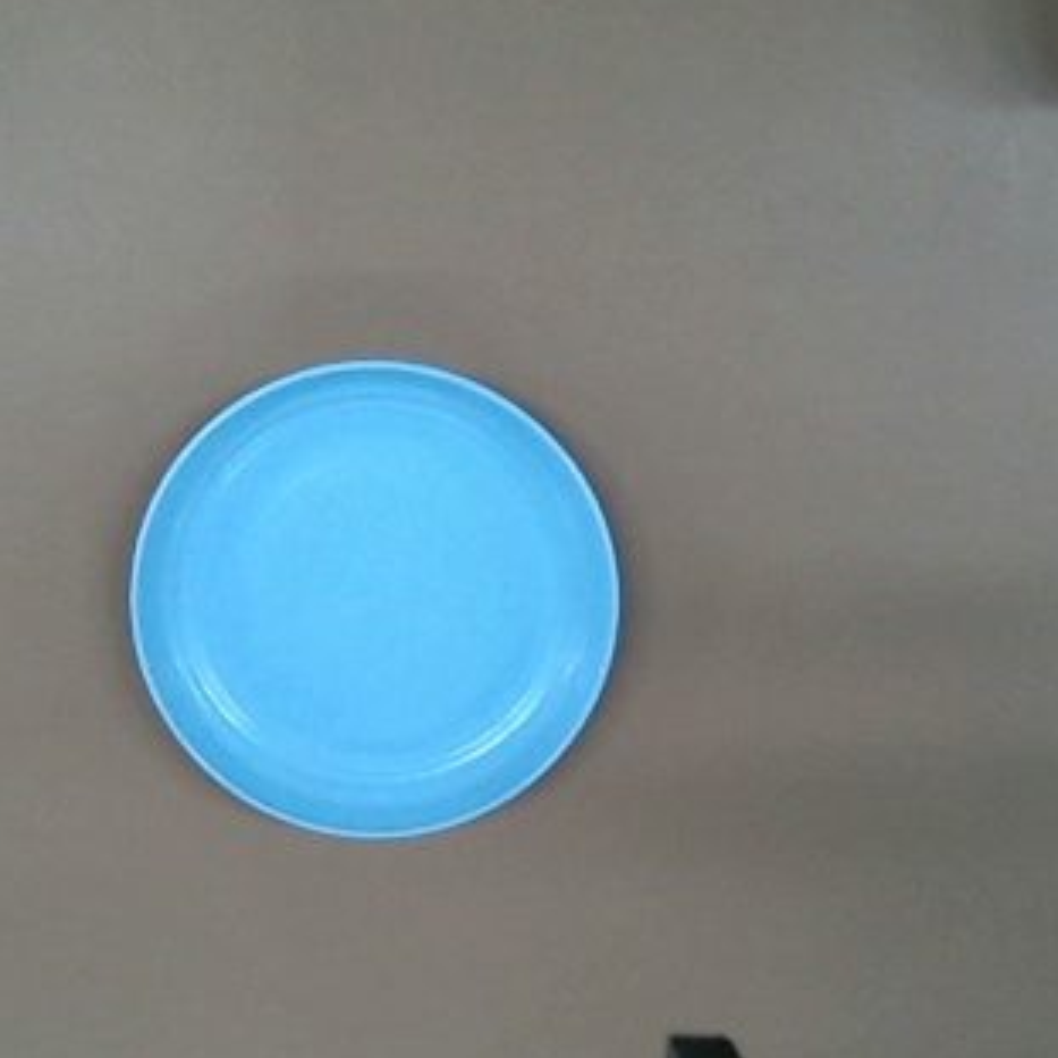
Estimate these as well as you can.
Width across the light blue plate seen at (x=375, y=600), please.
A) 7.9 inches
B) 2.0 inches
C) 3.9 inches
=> A
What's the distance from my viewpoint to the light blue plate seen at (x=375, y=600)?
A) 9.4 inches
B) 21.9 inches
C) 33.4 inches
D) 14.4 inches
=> B
